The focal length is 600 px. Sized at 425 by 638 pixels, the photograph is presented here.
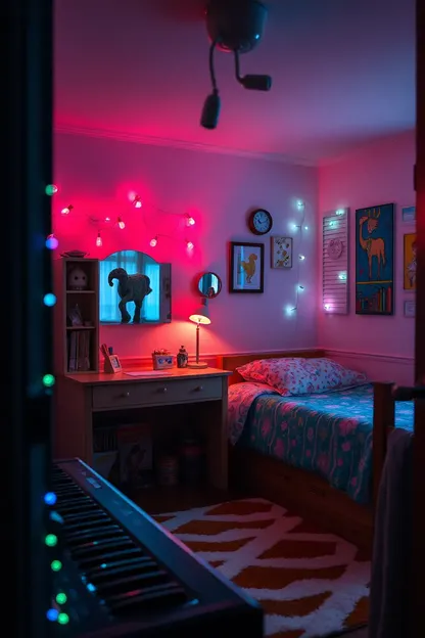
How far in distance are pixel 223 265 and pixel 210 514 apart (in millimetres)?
1945

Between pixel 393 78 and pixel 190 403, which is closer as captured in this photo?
pixel 393 78

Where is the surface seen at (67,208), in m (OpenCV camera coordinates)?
(-0.98, -0.75, 4.06)

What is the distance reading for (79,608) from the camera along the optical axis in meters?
0.85

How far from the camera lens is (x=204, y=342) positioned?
4629mm

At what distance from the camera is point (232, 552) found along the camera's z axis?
3.03m

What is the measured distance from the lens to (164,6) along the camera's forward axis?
8.24 feet

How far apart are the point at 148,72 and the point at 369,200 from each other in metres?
2.21

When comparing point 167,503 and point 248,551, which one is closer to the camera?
point 248,551

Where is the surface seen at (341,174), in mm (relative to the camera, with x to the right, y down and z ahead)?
(1070, -1197, 4969)

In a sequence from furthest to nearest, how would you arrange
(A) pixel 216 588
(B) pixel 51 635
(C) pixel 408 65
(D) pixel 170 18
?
(C) pixel 408 65 > (D) pixel 170 18 > (A) pixel 216 588 > (B) pixel 51 635

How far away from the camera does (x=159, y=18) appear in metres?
2.61

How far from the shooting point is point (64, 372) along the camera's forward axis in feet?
12.6

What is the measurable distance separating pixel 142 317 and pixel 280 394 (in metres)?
1.13

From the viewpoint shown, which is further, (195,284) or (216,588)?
(195,284)

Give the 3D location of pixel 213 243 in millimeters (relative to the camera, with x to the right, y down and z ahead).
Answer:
(4, -582, 4656)

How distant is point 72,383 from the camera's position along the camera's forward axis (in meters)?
3.71

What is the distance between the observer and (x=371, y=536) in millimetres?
3010

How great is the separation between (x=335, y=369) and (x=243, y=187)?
1.61 m

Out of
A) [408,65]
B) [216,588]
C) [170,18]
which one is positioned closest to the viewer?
[216,588]

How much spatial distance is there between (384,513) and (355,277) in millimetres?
3507

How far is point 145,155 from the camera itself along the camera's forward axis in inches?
173

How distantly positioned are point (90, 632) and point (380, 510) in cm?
97
